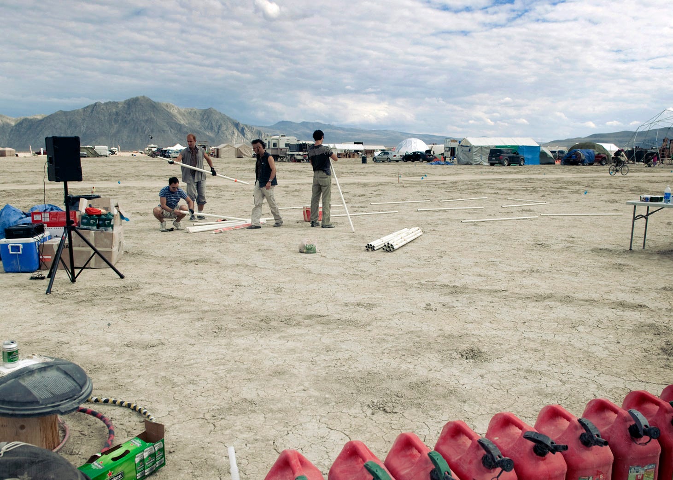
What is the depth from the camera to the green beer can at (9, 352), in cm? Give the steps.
Edges: (9, 340), (10, 367)
True size across the view ≈ 18.3 cm
Size in the image = sqrt((10 - 9)^2 + (367 - 340)^2) = 27 px
Focal length ≈ 510 px
Depth = focal length * true size / size in the image = 510 * 18.3 / 27 = 345.7 cm
